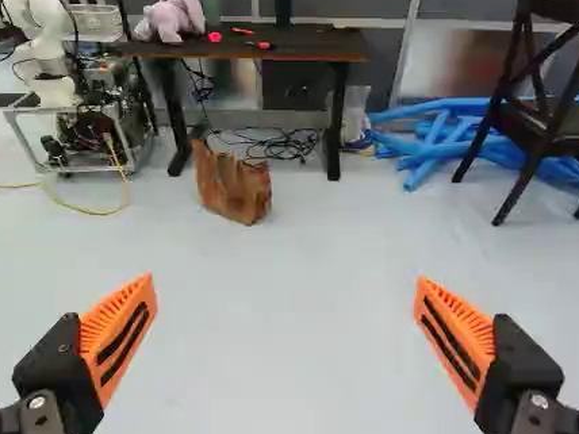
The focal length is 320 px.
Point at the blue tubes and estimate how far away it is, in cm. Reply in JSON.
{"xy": [430, 138], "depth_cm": 177.8}
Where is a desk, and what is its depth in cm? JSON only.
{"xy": [315, 47], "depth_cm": 137.7}
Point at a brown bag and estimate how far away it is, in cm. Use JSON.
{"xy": [233, 184], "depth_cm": 138.8}
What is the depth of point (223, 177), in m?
1.394
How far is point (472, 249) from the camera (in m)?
1.350
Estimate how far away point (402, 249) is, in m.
1.350
